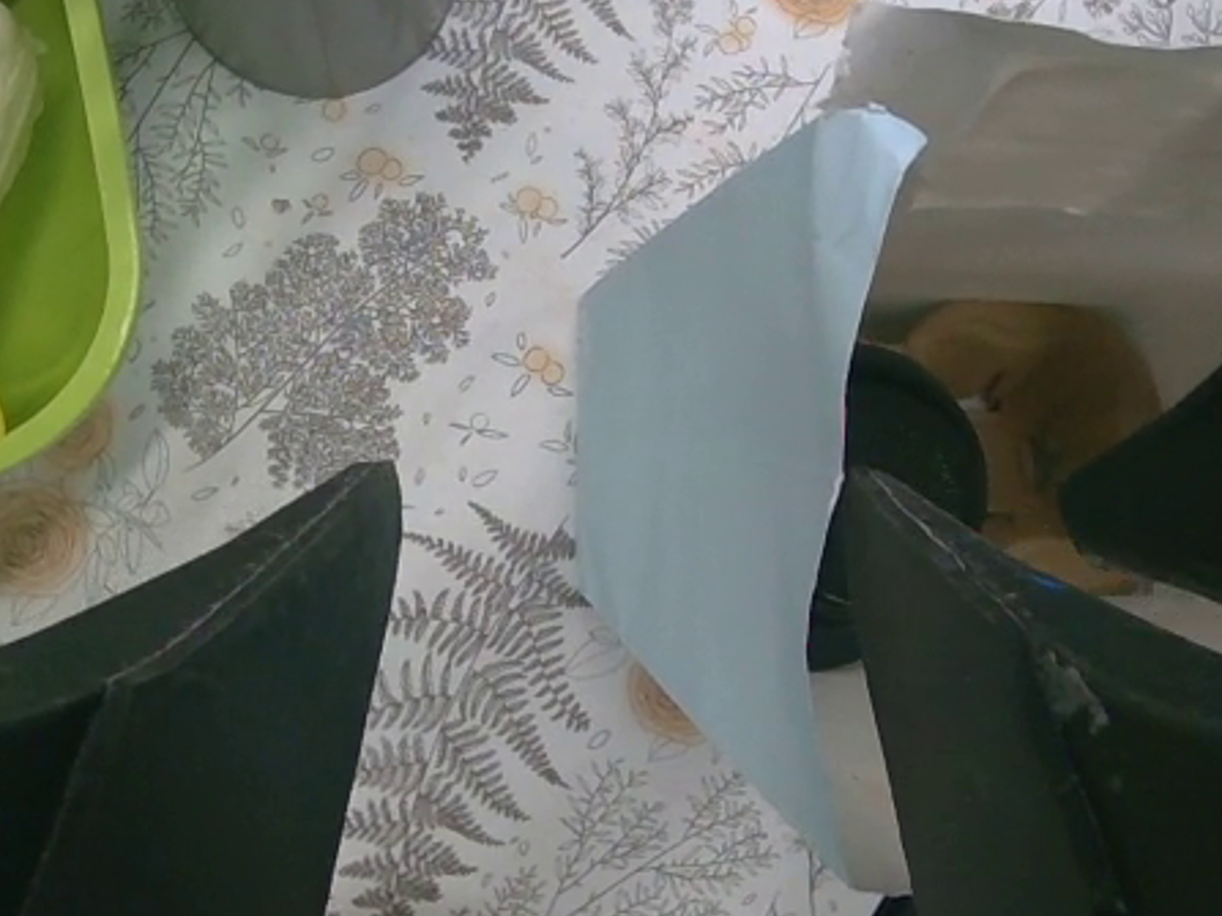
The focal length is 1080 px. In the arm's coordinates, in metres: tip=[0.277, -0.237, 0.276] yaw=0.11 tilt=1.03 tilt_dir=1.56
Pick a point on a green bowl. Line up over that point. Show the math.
Green bowl: at (58, 269)
Where the gripper would land: (483, 506)
Error right in the picture ~ -0.151 m
Error up in the picture ~ 0.080 m
Picture right, in the arm's axes = (cos(yaw), sin(yaw)) = (cos(0.11), sin(0.11)) = (0.994, 0.110)
Picture up, in the arm's axes = (-sin(yaw), cos(yaw)) = (-0.110, 0.994)
Move = error right * picture right + error up * picture up = -0.151 * (0.994, 0.110) + 0.080 * (-0.110, 0.994) = (-0.159, 0.063) m
Goal = tip + move = (0.277, -0.237) + (-0.159, 0.063) = (0.118, -0.174) m
Length of the move = sqrt((-0.159)**2 + 0.063**2) = 0.171 m
Lined up already (within 0.02 m)? 0.171 >= 0.02, so no
